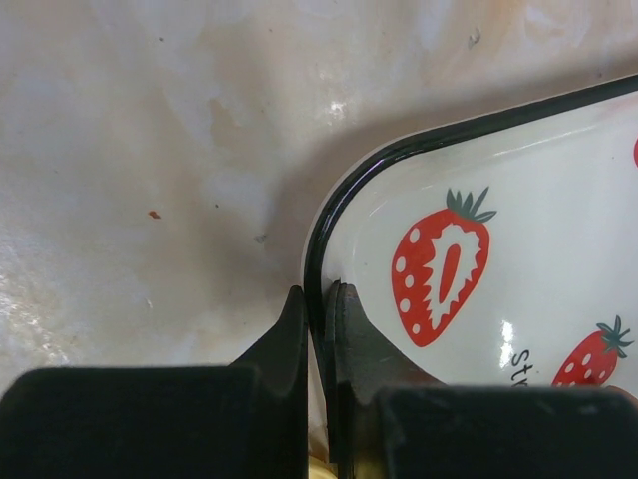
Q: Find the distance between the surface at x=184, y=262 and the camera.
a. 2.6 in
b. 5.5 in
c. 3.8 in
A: b
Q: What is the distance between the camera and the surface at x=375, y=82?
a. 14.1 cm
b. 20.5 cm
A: a
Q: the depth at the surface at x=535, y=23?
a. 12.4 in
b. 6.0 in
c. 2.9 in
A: b
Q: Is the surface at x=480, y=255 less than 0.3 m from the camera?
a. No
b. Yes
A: b
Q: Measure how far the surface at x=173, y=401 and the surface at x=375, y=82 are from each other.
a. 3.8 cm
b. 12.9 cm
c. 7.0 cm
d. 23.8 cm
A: b
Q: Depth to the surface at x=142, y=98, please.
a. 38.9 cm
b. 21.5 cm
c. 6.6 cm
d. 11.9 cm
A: d
